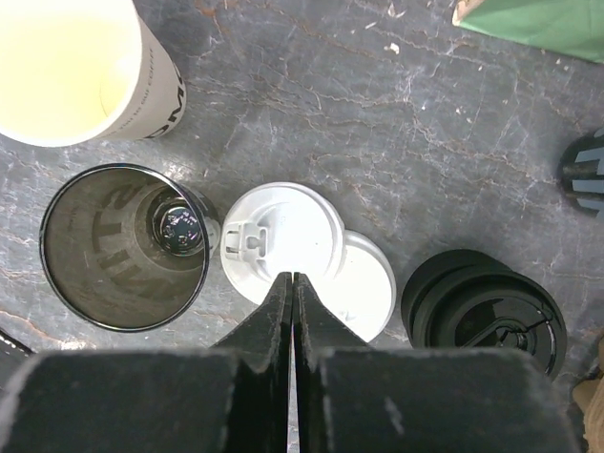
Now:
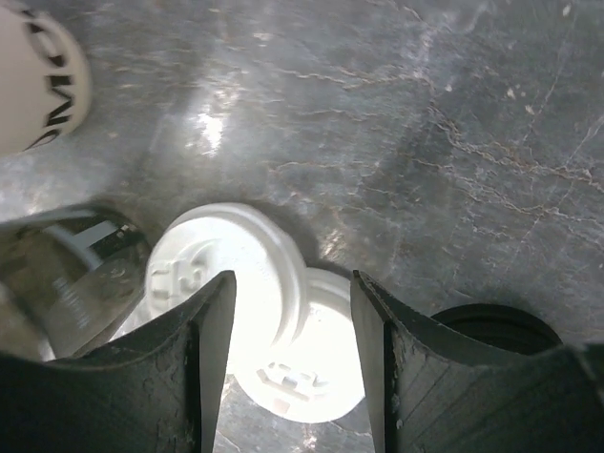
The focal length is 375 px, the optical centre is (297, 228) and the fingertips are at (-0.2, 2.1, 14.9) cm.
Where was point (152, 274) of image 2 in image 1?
[227, 233]
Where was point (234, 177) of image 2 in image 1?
[286, 166]
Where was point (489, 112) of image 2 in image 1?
[447, 121]
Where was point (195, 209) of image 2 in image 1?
[259, 186]
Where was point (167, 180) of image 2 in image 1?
[235, 169]
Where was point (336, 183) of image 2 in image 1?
[357, 168]
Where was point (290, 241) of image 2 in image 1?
[330, 205]
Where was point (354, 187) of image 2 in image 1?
[368, 170]
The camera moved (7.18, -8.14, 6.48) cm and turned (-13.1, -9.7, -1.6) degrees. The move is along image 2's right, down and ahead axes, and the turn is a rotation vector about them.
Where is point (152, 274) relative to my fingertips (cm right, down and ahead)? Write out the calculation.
Same point in image 1: (227, 233)
Lens distortion: small
Corrected for the turn = (227, 233) rotated by (13.1, 9.7, 1.6) degrees = (292, 145)
Shift in x = 292 - 152 = 140 px
Pixels from centre = 292 - 297 = -5 px
Depth = (focal length × move right - pixels from centre × move ahead) / shift = (375 × 7.18 - (-5) × 6.48) / 140 = (2692.5 - (-32.4)) / 140 = 2724.9 / 140 = 19.5 cm
Right of the camera = (x - centre x) × depth / focal length = (152 - 297) × 19.5 / 375 = -7.5 cm
Down from the camera = (y - centre y) × depth / focal length = (274 - 228) × 19.5 / 375 = 2.4 cm
Offset = (right, down, depth) - fingertips = (-7.5, 2.4, 19.5) - (-0.2, 2.1, 14.9) = (-7.3, 0.3, 4.6) cm
Would closing now pinch that exact spot? no
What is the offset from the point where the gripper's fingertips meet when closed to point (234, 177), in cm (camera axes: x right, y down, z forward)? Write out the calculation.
Same point in image 1: (286, 166)
Lens distortion: small
Corrected for the turn = (286, 166) rotated by (13.1, 9.7, 1.6) degrees = (355, 72)
Shift in x = 355 - 234 = 121 px
Pixels from centre = 355 - 297 = 58 px
Depth = (focal length × move right - pixels from centre × move ahead) / shift = (375 × 7.18 - 58 × 6.48) / 121 = (2692.5 - 375.84) / 121 = 2316.66 / 121 = 19.1 cm
Right of the camera = (x - centre x) × depth / focal length = (234 - 297) × 19.1 / 375 = -3.2 cm
Down from the camera = (y - centre y) × depth / focal length = (177 - 228) × 19.1 / 375 = -2.6 cm
Offset = (right, down, depth) - fingertips = (-3.2, -2.6, 19.1) - (-0.2, 2.1, 14.9) = (-3.0, -4.7, 4.2) cm
Would closing now pinch that exact spot? no
